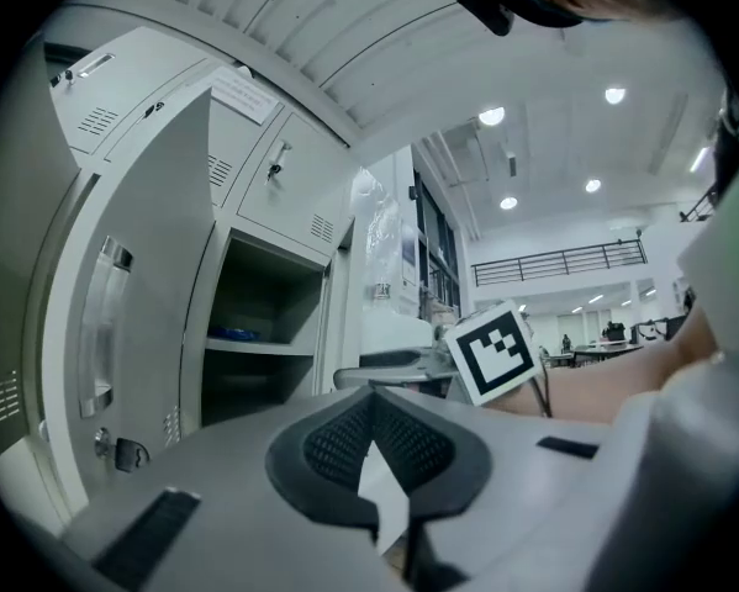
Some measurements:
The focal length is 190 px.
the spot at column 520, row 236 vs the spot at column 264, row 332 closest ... The spot at column 264, row 332.
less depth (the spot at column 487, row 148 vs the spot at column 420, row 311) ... The spot at column 420, row 311.
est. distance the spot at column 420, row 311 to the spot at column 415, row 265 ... 0.5 metres.
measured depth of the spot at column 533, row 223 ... 4.6 metres.
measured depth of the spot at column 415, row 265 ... 2.0 metres.
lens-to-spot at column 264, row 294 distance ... 0.7 metres.
